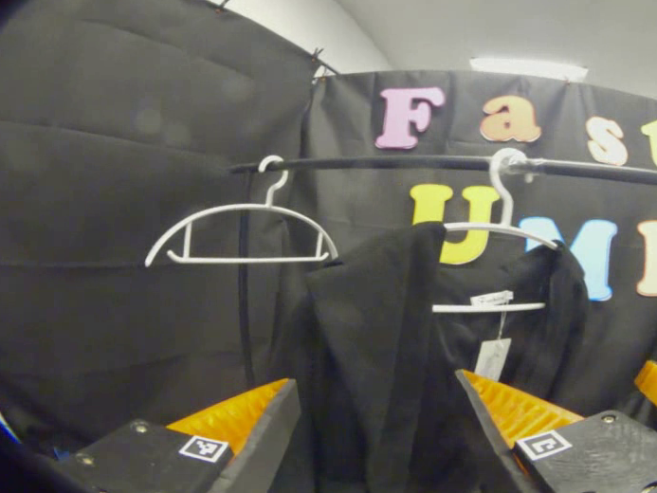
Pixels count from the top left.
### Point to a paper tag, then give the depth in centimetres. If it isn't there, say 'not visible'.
(494, 356), 34.1 cm

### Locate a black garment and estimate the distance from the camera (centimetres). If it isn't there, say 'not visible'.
(354, 309), 26.4 cm

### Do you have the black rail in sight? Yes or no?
yes

